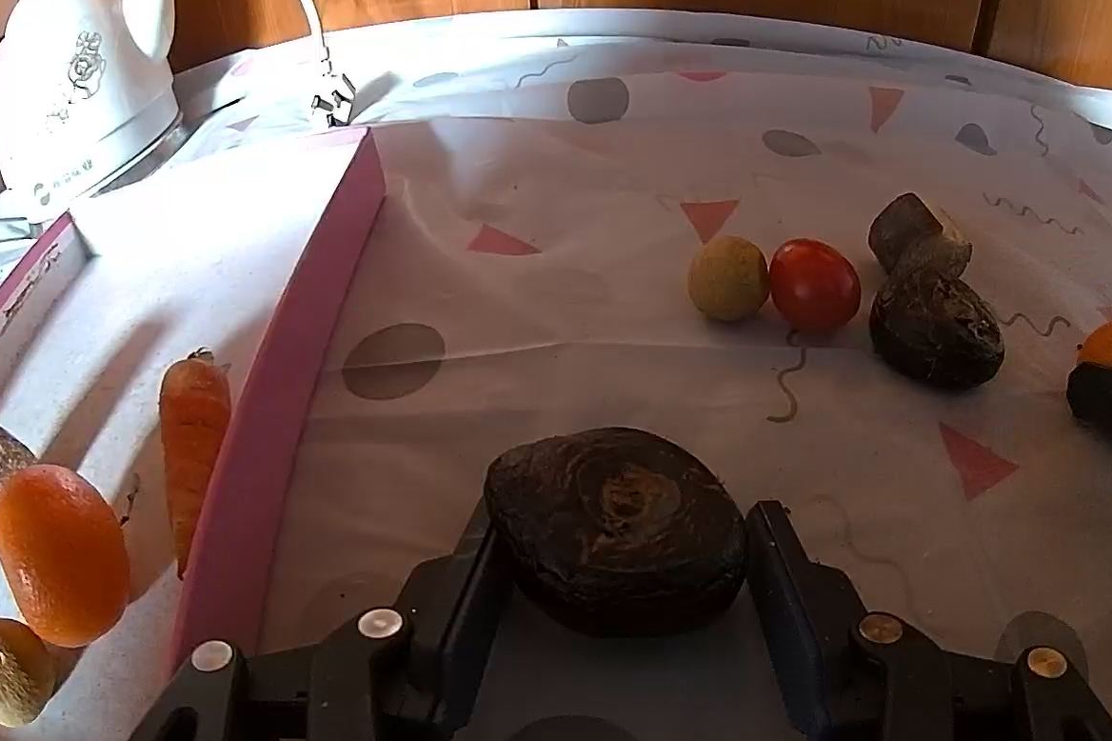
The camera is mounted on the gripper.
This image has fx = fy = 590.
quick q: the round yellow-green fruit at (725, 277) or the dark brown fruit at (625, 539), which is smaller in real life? The round yellow-green fruit
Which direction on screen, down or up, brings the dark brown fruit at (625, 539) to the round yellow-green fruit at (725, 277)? Up
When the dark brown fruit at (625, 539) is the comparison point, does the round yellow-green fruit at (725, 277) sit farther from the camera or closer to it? Farther
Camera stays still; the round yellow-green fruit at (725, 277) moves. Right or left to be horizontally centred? Left
